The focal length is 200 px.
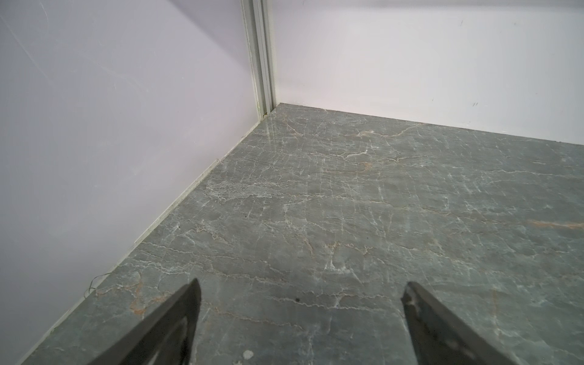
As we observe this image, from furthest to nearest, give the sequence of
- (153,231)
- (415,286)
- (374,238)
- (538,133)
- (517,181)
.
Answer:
(538,133)
(517,181)
(153,231)
(374,238)
(415,286)

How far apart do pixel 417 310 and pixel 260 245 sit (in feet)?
0.546

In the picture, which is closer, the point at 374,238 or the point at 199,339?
the point at 199,339

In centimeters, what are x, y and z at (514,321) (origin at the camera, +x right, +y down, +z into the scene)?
(17.7, 10.7, 16.6)

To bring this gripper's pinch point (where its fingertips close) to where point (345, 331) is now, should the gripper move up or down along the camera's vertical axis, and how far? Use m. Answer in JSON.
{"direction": "down", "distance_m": 0.063}

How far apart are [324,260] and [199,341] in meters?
0.124

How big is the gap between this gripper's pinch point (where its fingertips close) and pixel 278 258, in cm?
12.1

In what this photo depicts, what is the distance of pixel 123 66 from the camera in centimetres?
21.4

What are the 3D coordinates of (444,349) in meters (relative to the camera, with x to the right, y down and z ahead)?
(0.049, 0.053, 0.068)

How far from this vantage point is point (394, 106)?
404 millimetres

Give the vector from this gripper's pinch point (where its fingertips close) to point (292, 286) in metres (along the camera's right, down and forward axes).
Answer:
(-0.003, 0.042, 0.098)

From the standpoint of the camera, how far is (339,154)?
0.331m

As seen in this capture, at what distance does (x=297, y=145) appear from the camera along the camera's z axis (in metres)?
0.355

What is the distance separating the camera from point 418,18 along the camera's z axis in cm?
31.9

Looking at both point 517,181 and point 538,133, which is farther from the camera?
point 538,133

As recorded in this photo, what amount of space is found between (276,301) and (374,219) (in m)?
0.136

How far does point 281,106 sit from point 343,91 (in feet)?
0.450

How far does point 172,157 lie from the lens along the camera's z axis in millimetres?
283

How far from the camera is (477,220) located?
0.770ft

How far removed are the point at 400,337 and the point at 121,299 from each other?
24.5 cm

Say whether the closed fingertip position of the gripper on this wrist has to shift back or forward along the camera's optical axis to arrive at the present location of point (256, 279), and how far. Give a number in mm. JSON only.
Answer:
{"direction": "forward", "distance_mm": 104}

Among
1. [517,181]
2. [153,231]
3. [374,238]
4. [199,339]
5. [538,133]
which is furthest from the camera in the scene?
[538,133]

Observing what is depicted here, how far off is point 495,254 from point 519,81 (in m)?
0.279

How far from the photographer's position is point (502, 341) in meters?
0.157

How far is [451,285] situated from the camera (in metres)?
0.187

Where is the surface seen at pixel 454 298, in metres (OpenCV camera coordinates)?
(0.138, 0.097, 0.179)
